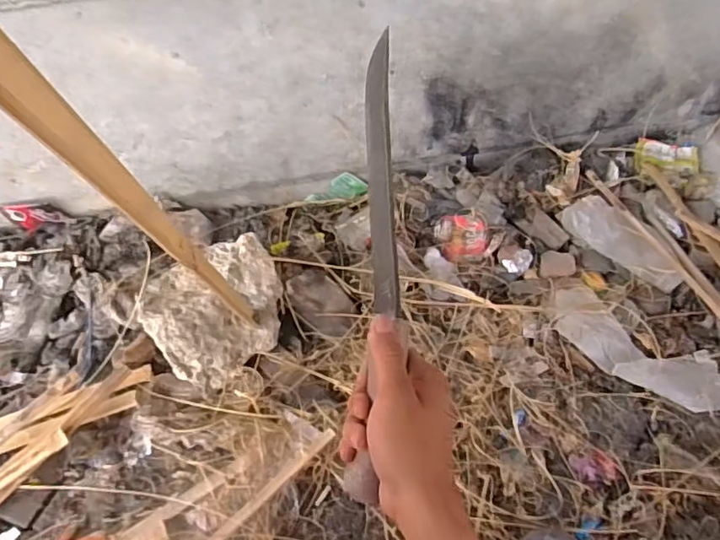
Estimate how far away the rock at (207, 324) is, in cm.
88.4
